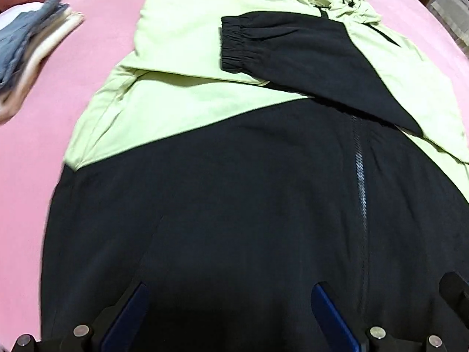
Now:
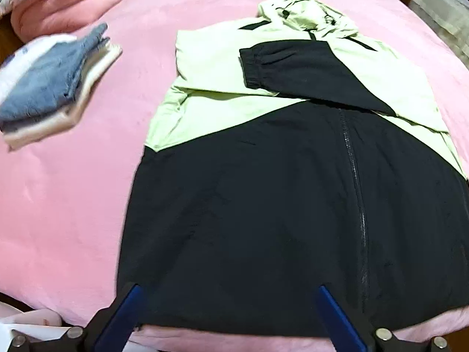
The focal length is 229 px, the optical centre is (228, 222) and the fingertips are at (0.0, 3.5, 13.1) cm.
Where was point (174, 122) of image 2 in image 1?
[109, 120]
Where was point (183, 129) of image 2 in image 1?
[118, 133]
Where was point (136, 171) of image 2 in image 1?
[53, 194]
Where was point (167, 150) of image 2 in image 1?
[92, 166]
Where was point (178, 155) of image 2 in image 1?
[107, 174]
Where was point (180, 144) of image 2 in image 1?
[110, 157]
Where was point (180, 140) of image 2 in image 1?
[111, 150]
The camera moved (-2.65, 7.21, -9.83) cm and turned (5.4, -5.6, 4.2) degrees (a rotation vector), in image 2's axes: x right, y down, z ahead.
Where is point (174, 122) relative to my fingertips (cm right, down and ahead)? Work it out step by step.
Match in image 1: (109, 120)
Lens distortion: too large to triangulate
Depth by eye ≈ 30.9 cm
Right of the camera ≈ -7.9 cm
Down from the camera ≈ -14.8 cm
Offset = (right, down, depth) - fingertips = (-7.9, -14.8, 30.9) - (0.0, 3.5, 13.1) = (-7.9, -18.3, 17.8) cm
Between the fingers? no
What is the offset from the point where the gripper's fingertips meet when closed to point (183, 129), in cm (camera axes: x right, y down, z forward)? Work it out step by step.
Match in image 1: (118, 133)
Lens distortion: too large to triangulate
Depth by eye ≈ 30.6 cm
Right of the camera ≈ -6.4 cm
Down from the camera ≈ -13.2 cm
Offset = (right, down, depth) - fingertips = (-6.4, -13.2, 30.6) - (0.0, 3.5, 13.1) = (-6.4, -16.7, 17.5) cm
Between the fingers? no
